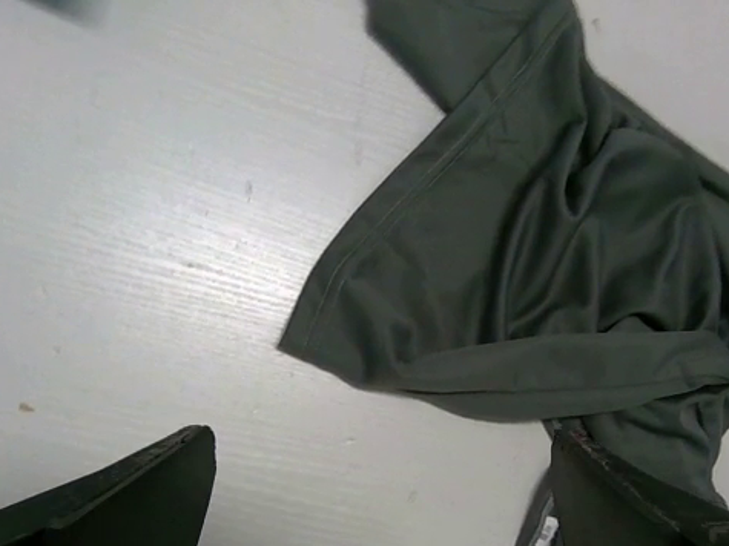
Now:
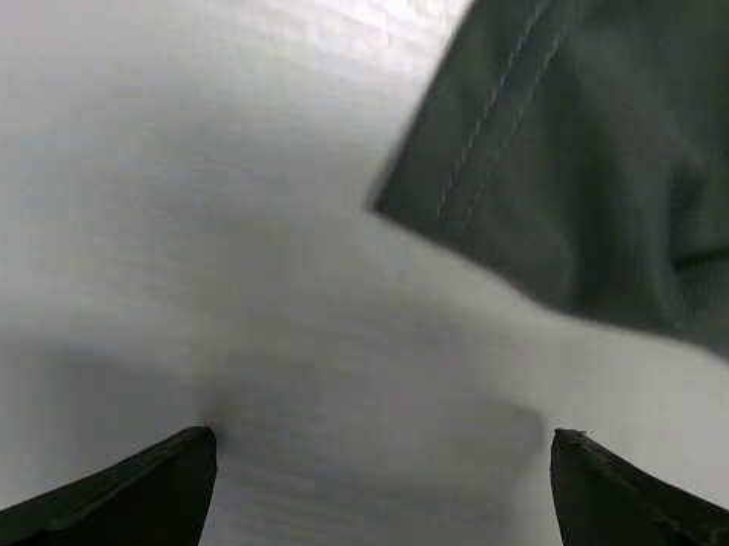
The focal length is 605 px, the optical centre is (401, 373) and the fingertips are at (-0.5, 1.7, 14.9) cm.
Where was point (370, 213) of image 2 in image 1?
[275, 349]
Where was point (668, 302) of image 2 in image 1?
[401, 374]
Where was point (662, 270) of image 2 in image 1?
[396, 361]
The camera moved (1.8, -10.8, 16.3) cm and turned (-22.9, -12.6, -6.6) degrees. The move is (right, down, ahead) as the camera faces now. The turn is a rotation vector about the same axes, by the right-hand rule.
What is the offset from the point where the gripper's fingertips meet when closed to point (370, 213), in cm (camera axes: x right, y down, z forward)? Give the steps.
Match in image 1: (275, 349)
Lens distortion: small
With the camera's turn undone = (275, 349) rotated by (22.9, 12.6, 6.6) degrees = (424, 83)
Parallax in y = 83 - 213 = -130 px
Pixels from centre = 83 - 373 = -290 px
Depth = (focal length * move down - pixels from centre * move ahead) / parallax = (605 * (-10.8) - (-290) * 16.3) / (-130) = (-6534 - (-4727)) / (-130) = -1807 / (-130) = 13.9 cm
Right of the camera = (x - centre x) * depth / focal length = (370 - 401) * 13.9 / 605 = -0.7 cm
Down from the camera = (y - centre y) * depth / focal length = (213 - 373) * 13.9 / 605 = -3.7 cm
Offset = (right, down, depth) - fingertips = (-0.7, -3.7, 13.9) - (-0.5, 1.7, 14.9) = (-0.2, -5.4, -1.0) cm
Is that point where the fingertips would close? no
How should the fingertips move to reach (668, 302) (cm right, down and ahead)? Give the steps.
Match in image 1: (401, 374)
Lens distortion: small
With the camera's turn undone = (401, 374) rotated by (22.9, 12.6, 6.6) degrees = (559, 123)
Parallax in y = 123 - 302 = -179 px
Pixels from centre = 123 - 373 = -250 px
Depth = (focal length * move down - pixels from centre * move ahead) / parallax = (605 * (-10.8) - (-250) * 16.3) / (-179) = (-6534 - (-4075)) / (-179) = -2459 / (-179) = 13.7 cm
Right of the camera = (x - centre x) * depth / focal length = (668 - 401) * 13.7 / 605 = 6.0 cm
Down from the camera = (y - centre y) * depth / focal length = (302 - 373) * 13.7 / 605 = -1.6 cm
Offset = (right, down, depth) - fingertips = (6.0, -1.6, 13.7) - (-0.5, 1.7, 14.9) = (6.5, -3.3, -1.2) cm
Is that point where the fingertips would close? no
